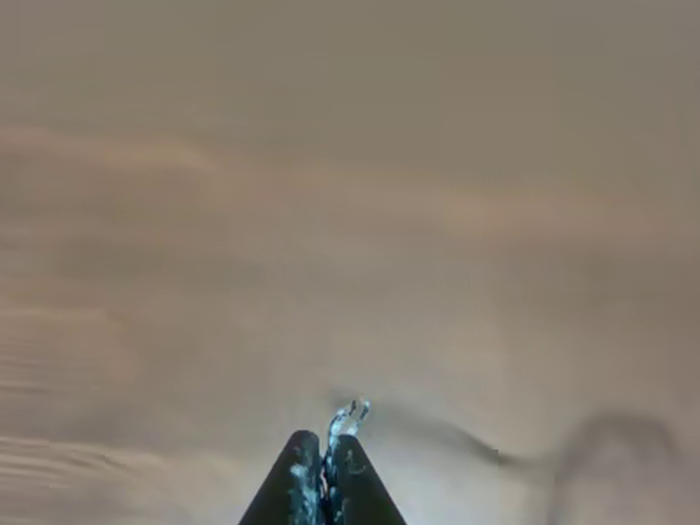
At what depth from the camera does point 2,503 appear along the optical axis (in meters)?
0.373

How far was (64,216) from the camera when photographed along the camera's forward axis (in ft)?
1.857

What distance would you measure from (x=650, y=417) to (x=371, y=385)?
0.257 metres

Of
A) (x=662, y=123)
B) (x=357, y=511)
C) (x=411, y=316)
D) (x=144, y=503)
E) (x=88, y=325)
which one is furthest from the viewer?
(x=662, y=123)

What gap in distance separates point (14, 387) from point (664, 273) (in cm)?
67.4

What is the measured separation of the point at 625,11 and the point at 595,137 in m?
0.139

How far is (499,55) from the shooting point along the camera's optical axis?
0.586 m

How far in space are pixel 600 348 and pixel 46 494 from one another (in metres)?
0.498

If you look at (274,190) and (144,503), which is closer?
(144,503)

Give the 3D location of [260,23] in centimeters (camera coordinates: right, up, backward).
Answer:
(-9.1, 24.1, -57.2)

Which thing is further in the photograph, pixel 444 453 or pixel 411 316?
pixel 411 316

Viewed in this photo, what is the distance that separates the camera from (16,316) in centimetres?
47.6

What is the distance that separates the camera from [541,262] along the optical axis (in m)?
0.645

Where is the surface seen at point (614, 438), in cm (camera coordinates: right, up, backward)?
(22.9, -15.2, -50.0)

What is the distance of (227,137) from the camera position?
66.0cm

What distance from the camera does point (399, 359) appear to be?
51.7 centimetres

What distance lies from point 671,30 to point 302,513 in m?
0.643

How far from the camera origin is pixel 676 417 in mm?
527

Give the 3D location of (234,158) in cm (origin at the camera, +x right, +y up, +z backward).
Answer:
(-13.9, 12.4, -67.9)

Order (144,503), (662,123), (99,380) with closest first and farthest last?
(144,503), (99,380), (662,123)

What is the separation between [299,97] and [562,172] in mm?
321

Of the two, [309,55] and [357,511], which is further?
[309,55]

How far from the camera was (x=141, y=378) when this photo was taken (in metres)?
0.457
